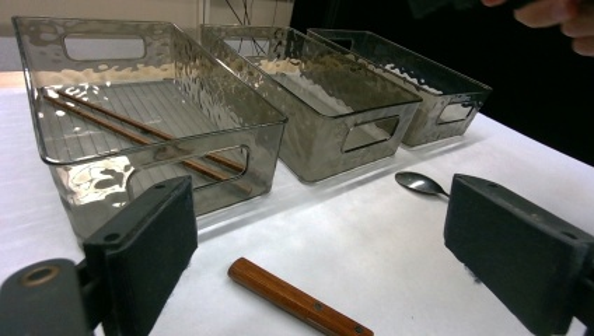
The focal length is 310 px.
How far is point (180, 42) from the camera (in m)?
0.376
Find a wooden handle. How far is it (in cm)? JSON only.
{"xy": [297, 298], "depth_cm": 18.9}
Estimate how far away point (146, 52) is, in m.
0.386
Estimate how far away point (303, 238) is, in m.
0.244
